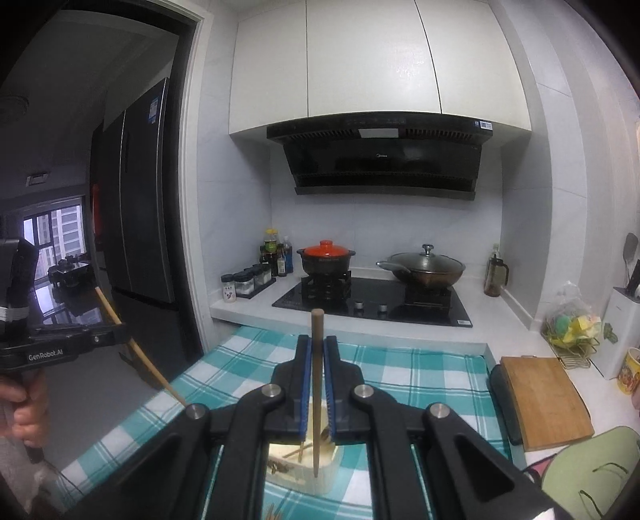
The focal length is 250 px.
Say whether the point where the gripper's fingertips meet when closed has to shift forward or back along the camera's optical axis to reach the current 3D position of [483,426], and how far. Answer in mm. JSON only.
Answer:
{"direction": "forward", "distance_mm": 249}

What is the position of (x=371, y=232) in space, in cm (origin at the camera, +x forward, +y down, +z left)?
(121.4, -22.3, -28.1)

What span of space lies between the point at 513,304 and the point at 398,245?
2.097 ft

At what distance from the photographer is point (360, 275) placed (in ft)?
4.123

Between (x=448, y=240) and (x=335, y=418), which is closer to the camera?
(x=335, y=418)

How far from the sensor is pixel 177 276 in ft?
2.823

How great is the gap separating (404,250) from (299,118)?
0.793 meters

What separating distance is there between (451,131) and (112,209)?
5.503 ft

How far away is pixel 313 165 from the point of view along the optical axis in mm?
1041

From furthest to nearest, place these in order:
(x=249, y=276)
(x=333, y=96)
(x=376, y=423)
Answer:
(x=249, y=276), (x=333, y=96), (x=376, y=423)

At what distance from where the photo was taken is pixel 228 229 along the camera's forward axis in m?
1.010

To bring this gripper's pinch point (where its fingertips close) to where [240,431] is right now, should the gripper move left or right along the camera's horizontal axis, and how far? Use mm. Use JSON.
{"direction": "left", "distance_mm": 23}

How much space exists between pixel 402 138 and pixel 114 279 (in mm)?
1772

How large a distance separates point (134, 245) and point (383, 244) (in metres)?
1.261

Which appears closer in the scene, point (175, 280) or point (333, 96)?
point (333, 96)

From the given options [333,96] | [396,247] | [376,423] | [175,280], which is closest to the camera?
[376,423]

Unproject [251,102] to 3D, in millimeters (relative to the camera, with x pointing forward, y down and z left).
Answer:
(831, -743, 274)

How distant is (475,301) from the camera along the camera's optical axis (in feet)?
2.942

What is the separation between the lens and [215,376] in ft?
2.005

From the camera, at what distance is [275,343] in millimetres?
778

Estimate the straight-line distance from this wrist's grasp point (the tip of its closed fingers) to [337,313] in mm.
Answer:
744

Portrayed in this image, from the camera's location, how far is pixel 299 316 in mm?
851

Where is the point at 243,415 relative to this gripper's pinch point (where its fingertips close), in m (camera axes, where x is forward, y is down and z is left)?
(-0.066, 0.006, 0.023)

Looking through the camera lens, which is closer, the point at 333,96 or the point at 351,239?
the point at 333,96

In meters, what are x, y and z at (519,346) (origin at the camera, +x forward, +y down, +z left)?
(0.545, 0.216, -0.633)

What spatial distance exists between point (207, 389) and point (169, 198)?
2.227ft

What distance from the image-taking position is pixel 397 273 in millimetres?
895
